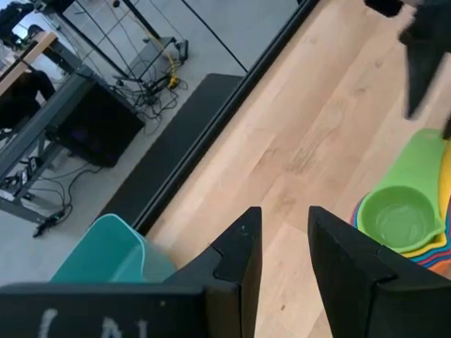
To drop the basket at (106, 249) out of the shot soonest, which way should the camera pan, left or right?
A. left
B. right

B.

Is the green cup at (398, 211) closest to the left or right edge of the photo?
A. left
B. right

B.

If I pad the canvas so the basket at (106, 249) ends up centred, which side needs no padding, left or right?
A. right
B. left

A.

